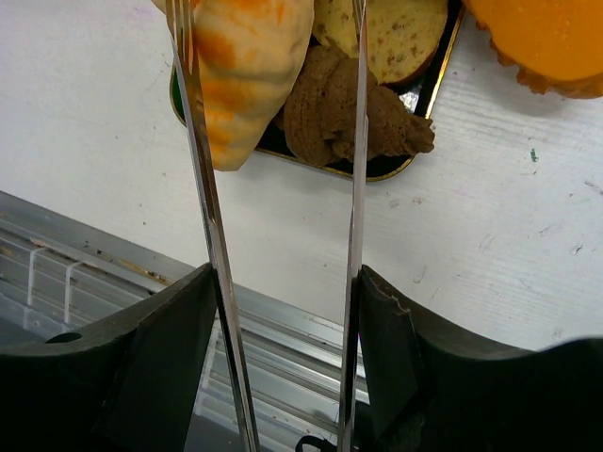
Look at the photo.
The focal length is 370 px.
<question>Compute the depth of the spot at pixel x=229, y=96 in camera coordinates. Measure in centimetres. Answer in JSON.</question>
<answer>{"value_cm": 18.5}</answer>
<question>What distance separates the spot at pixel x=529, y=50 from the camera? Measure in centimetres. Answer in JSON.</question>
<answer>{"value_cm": 17.2}</answer>
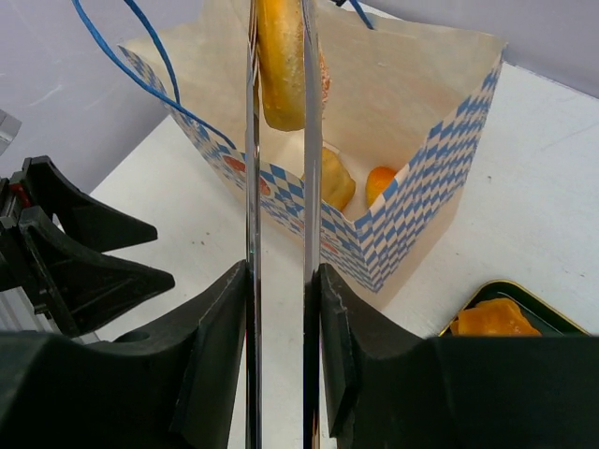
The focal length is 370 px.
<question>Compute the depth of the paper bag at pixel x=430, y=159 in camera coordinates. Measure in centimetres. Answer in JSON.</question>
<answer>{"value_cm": 24.6}</answer>
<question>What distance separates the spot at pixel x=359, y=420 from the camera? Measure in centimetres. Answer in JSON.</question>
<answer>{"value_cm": 6.4}</answer>
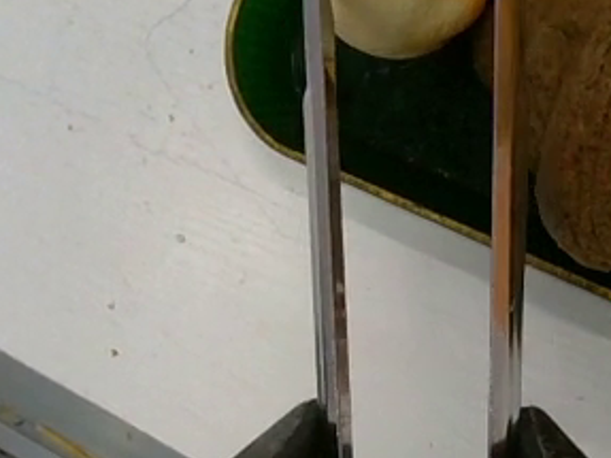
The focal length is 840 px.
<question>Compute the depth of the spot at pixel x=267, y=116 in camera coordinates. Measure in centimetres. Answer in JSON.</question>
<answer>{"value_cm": 24.8}</answer>
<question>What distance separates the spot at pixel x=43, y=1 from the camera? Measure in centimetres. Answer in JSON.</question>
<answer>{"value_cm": 31.2}</answer>
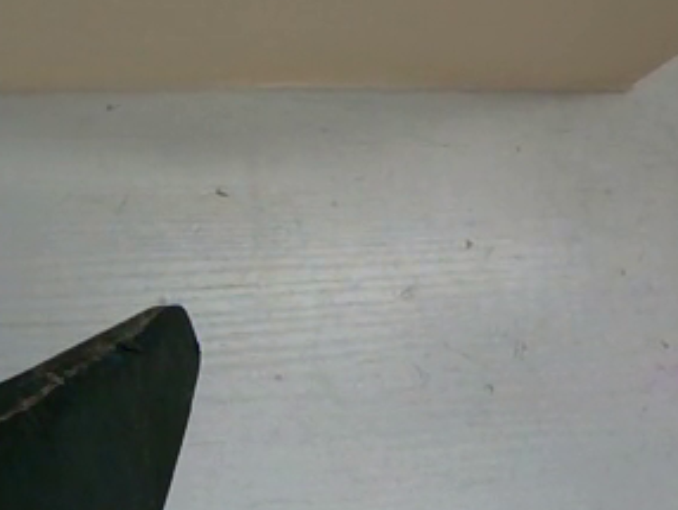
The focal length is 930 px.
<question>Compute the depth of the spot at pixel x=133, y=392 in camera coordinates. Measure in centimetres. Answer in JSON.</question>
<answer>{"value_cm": 13.0}</answer>
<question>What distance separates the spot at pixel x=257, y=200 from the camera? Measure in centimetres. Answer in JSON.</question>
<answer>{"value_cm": 34.0}</answer>
